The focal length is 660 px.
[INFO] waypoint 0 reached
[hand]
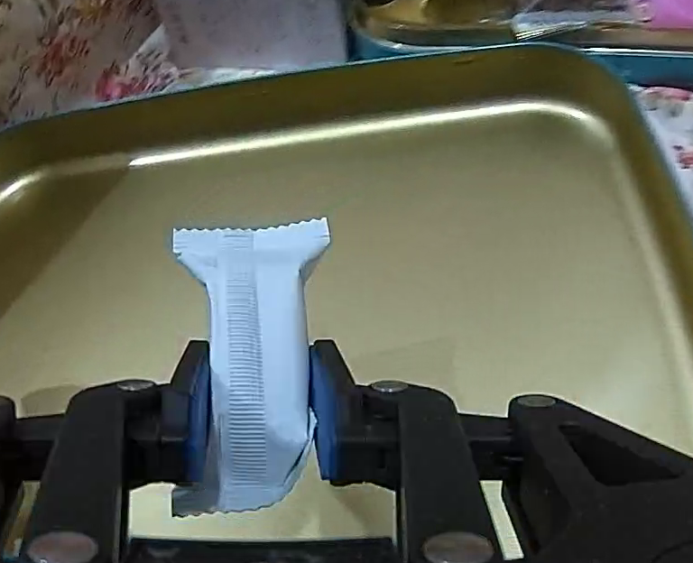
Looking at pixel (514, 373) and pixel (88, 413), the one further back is pixel (514, 373).
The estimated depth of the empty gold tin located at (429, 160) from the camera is 282 mm.
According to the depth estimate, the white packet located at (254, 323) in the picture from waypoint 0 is 140 mm from the camera.
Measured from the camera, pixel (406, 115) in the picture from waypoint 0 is 294 mm away.
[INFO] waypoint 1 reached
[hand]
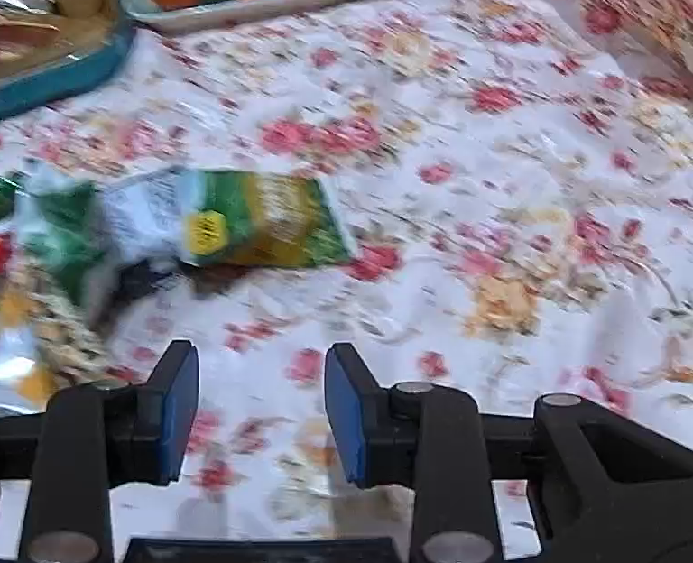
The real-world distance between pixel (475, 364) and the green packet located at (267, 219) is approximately 93 mm.
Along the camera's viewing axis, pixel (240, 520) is 195 mm out.
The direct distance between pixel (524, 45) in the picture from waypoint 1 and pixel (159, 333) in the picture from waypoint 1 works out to 250 mm.
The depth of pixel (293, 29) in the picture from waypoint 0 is 316 mm.
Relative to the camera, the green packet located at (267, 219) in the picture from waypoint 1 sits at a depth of 249 mm.
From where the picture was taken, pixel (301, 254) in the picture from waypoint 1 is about 260 mm away.
